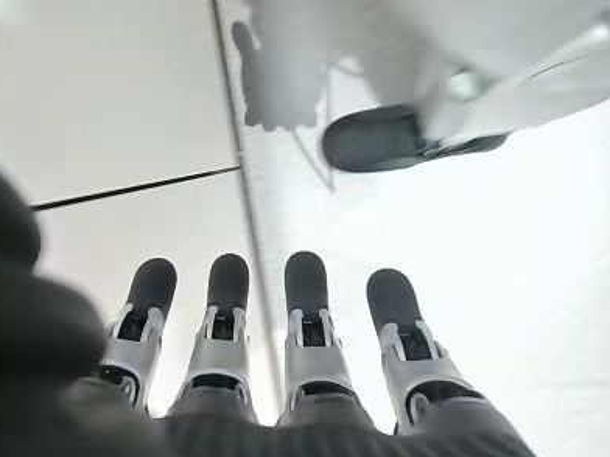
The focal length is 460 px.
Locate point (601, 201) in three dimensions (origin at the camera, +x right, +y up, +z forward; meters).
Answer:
(0.281, 0.023, 0.507)

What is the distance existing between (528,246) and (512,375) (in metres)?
0.145

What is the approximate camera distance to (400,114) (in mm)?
492

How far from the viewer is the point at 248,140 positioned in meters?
0.553

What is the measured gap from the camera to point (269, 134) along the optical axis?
55.0cm

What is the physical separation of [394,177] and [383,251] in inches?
3.24

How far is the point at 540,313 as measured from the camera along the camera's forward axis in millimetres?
531

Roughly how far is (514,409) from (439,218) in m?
0.233

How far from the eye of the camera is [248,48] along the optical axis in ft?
1.771

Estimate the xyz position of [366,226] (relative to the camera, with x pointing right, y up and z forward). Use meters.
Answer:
(0.068, 0.002, 0.552)

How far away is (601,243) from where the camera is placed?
51.2 cm

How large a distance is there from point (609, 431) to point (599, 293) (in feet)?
0.509

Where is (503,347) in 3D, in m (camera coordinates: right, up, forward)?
(0.215, -0.133, 0.544)

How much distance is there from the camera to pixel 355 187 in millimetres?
548

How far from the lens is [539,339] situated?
0.536 m

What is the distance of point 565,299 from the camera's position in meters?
0.525

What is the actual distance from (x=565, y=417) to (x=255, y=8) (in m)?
0.559

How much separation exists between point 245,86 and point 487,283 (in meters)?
0.346
